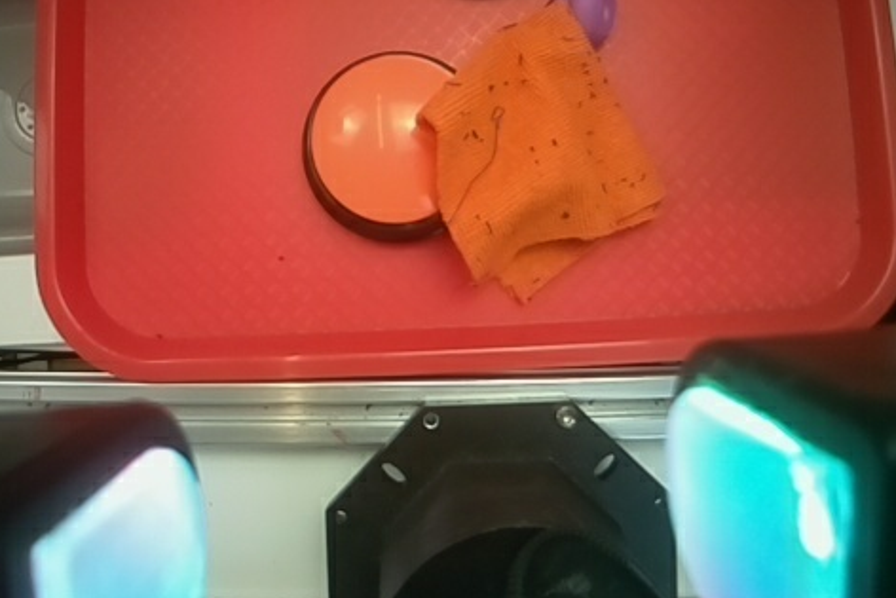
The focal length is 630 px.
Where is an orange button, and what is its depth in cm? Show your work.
Position in the image: (374, 145)
Opposite edges: (368, 236), (382, 53)
Span in the image = √((382 − 368)² + (236 − 53)²) = 184 px
Actual span ≈ 8.1 cm
Distance = focal length × actual span ÷ span in the image = 630 × 8.1 ÷ 184 = 27.7 cm
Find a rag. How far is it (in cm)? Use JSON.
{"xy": [538, 152], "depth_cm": 25.9}
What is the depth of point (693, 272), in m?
0.30
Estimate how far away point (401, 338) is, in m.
0.29
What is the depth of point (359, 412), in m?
0.29
